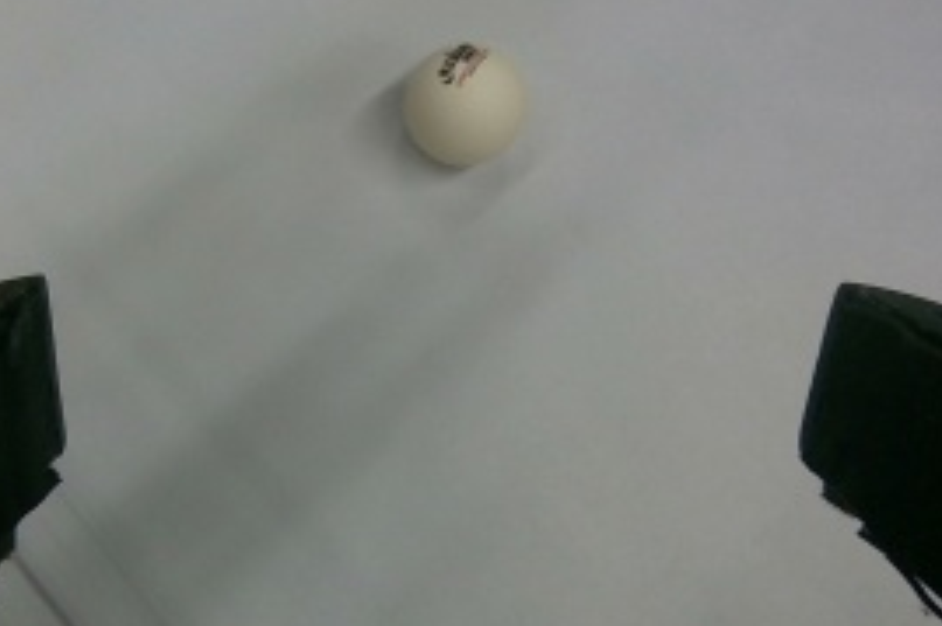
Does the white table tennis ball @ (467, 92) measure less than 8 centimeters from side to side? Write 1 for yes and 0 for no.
1
